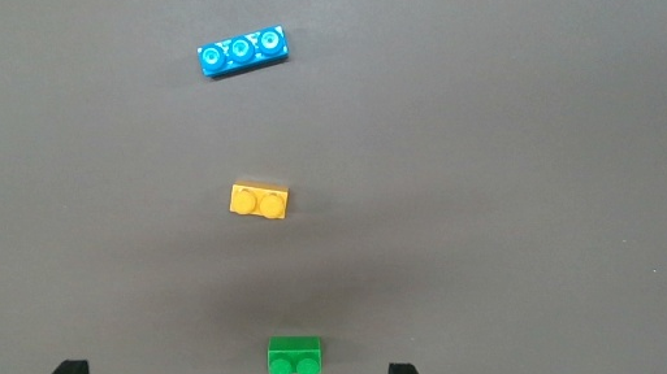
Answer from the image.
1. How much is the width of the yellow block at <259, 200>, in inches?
1.4
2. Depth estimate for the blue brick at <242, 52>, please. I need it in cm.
53.4
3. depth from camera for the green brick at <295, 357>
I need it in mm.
595
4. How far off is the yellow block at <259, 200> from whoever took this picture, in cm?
56.4
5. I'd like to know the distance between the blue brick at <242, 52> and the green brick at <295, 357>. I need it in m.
0.356
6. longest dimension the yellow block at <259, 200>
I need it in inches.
2.6
